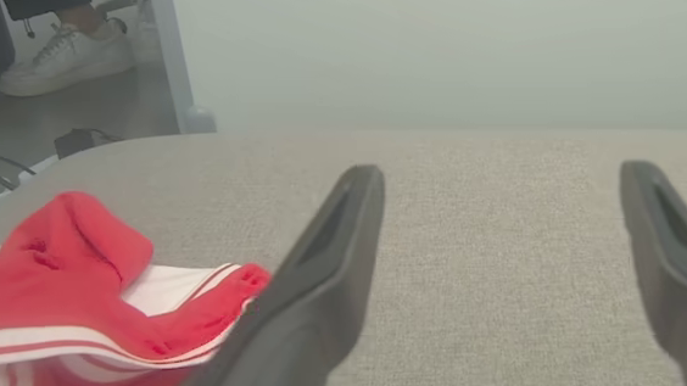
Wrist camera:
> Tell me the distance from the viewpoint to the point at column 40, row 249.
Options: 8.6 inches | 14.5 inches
14.5 inches
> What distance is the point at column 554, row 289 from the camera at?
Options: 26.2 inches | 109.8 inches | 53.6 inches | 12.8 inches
12.8 inches
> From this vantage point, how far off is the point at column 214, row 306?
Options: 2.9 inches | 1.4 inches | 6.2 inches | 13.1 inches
13.1 inches
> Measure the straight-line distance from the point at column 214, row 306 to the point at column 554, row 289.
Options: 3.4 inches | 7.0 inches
7.0 inches
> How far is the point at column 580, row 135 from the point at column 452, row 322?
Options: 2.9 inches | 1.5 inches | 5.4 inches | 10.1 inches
10.1 inches
